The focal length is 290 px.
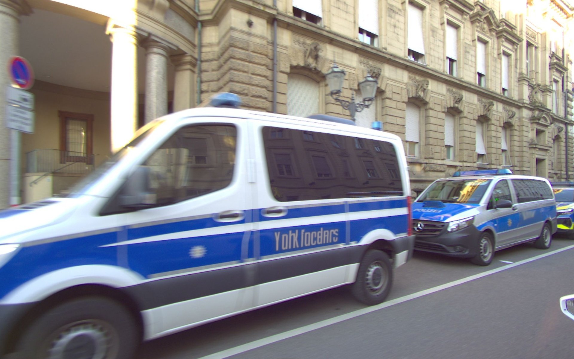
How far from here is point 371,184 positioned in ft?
13.8

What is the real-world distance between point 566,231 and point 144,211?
12.0m

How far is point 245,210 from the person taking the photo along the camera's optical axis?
9.33 ft

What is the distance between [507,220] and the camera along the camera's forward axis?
6634 mm

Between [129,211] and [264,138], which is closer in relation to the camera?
[129,211]

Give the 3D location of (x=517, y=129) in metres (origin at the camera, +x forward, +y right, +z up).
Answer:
(21.96, 17.06, 3.76)

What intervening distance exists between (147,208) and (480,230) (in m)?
6.21

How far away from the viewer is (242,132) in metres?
2.92

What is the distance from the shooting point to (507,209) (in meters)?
6.58

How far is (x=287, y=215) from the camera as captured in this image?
3102 mm

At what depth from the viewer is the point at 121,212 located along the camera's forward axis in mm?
2253

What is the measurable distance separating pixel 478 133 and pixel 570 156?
23612 mm

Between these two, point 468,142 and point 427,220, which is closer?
point 427,220

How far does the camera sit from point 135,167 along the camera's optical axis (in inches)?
91.4

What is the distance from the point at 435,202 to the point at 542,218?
3.88 metres

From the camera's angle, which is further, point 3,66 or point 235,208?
point 3,66

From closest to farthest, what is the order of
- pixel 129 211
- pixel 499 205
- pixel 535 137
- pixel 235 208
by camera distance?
pixel 129 211, pixel 235 208, pixel 499 205, pixel 535 137

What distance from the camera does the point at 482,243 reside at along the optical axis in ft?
19.9

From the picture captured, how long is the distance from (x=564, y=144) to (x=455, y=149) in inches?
725

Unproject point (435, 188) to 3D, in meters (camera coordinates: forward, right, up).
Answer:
(6.53, 3.24, -0.13)

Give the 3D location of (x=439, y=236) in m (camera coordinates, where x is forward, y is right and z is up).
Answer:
(6.05, 3.08, -1.08)

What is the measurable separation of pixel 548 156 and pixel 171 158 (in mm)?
32957

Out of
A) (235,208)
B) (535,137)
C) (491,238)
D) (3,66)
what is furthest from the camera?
(535,137)
